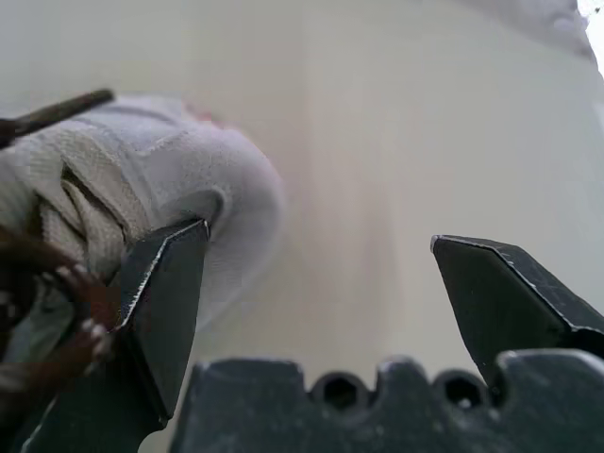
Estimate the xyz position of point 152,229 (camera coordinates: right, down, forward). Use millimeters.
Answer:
(-33, 1, 84)

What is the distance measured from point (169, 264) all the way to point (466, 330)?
6.7cm

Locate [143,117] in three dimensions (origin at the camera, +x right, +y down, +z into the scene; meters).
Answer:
(-0.039, -0.028, 0.094)

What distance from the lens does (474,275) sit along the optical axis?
0.276 ft

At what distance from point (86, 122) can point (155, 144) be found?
15 mm

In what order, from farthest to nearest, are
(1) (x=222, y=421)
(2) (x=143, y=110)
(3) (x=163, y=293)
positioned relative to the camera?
(2) (x=143, y=110) → (3) (x=163, y=293) → (1) (x=222, y=421)

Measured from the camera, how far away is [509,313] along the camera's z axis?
0.235 ft

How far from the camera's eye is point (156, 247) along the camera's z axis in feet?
0.239

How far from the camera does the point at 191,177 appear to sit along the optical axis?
93 mm

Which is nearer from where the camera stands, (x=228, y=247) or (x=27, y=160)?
(x=27, y=160)

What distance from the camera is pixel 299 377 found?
0.055 meters

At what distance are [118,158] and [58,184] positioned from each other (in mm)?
13

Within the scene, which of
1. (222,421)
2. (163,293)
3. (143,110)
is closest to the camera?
(222,421)

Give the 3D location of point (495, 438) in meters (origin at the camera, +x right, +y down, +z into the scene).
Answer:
(0.024, 0.025, 0.044)

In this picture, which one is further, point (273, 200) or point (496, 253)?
point (273, 200)

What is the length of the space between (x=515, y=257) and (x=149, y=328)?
7.1 cm

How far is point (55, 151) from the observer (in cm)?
7.5

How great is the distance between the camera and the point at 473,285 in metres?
0.084

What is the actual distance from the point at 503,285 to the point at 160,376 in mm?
67

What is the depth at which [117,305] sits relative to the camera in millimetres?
62

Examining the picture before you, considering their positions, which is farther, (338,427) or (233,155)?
(233,155)

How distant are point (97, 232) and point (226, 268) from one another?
0.135ft

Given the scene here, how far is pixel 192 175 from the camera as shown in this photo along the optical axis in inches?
3.65
